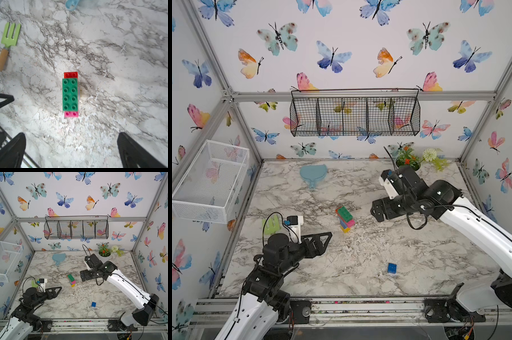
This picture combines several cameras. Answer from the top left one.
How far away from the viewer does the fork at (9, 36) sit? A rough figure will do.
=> 34 centimeters
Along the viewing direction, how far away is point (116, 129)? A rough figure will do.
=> 32 centimeters
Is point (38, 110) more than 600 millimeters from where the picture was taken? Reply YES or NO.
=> NO
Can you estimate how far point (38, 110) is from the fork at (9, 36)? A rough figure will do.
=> 30 centimeters
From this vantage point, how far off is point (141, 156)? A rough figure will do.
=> 7 centimeters
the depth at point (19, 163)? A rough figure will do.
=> 8 centimeters
